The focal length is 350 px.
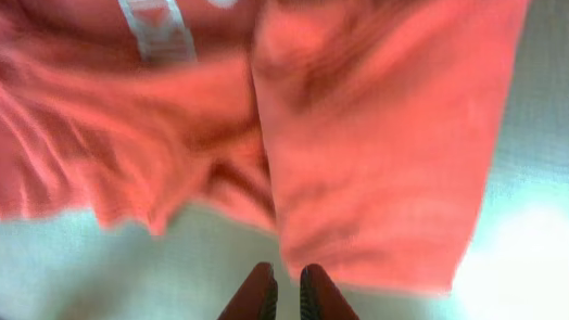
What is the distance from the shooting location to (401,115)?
17.8 cm

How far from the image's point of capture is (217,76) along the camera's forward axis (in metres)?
0.21

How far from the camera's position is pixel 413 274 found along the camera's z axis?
0.22m

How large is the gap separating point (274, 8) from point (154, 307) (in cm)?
30.7

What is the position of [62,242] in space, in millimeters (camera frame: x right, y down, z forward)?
(-222, 82, 353)

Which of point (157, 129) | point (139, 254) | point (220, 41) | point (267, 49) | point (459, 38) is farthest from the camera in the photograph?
point (139, 254)

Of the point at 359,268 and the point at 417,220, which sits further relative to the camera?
the point at 359,268

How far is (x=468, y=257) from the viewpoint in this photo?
243mm

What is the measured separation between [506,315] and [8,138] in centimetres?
40.0

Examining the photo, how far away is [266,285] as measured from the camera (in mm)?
78

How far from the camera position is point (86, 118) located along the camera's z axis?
252 millimetres

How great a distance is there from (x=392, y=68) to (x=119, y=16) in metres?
0.18

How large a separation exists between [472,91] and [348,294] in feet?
0.61

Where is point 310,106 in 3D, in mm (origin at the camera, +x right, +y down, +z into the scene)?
(14, -28, 188)

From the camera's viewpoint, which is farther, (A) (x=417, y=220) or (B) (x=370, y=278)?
(B) (x=370, y=278)

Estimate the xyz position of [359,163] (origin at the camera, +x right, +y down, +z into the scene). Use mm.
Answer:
(41, 2, 191)

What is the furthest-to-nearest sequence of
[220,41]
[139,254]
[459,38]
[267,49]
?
[139,254], [220,41], [267,49], [459,38]

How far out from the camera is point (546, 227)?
0.22m

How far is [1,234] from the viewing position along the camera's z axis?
14.74 inches

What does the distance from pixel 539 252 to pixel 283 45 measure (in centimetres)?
21.1

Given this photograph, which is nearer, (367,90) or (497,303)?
(367,90)

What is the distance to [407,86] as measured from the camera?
0.575 ft

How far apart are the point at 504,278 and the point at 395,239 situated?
3.72 inches
